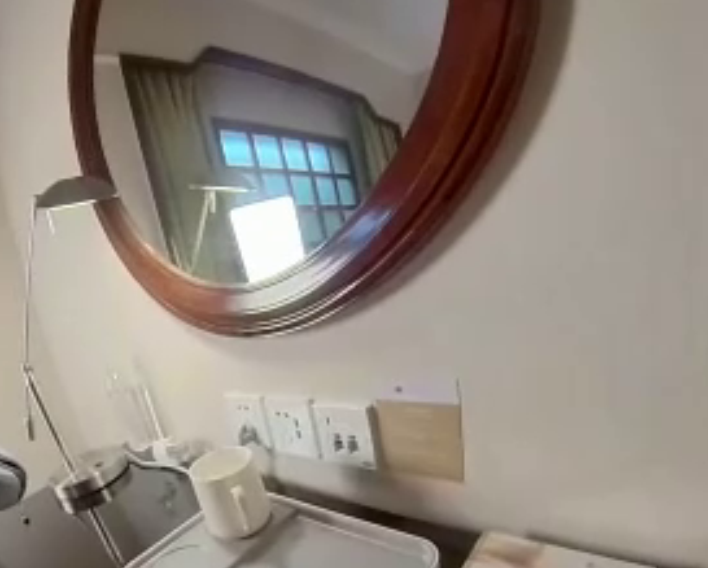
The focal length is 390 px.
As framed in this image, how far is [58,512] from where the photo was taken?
50.5 centimetres

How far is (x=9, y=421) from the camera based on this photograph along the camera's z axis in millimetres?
942

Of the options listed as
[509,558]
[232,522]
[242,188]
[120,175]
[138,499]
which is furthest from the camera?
[120,175]

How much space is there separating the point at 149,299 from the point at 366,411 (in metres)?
0.484

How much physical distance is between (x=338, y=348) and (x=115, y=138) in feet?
1.823

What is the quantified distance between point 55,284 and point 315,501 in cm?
101.4

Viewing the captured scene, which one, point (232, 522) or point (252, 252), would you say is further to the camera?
point (252, 252)

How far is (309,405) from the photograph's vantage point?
49.6 cm

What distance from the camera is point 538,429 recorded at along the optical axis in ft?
1.128

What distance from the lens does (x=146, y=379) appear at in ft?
2.484

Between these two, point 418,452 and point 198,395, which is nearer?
point 418,452

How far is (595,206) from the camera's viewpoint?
305 mm

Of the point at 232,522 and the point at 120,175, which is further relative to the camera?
the point at 120,175

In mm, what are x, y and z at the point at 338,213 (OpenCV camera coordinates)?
(-15, -72, 418)

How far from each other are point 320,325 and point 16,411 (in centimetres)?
125.0

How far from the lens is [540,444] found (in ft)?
1.127

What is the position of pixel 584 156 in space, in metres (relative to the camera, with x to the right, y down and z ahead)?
(0.179, -0.106, 0.304)

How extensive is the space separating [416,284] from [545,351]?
0.445ft

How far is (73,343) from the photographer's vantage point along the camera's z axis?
982 mm

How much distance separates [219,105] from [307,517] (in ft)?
1.749

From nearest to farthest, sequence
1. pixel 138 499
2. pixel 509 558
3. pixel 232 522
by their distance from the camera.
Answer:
pixel 509 558, pixel 232 522, pixel 138 499

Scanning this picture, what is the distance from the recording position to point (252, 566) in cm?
33.5

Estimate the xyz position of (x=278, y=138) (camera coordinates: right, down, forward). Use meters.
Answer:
(-0.079, -0.166, 0.447)
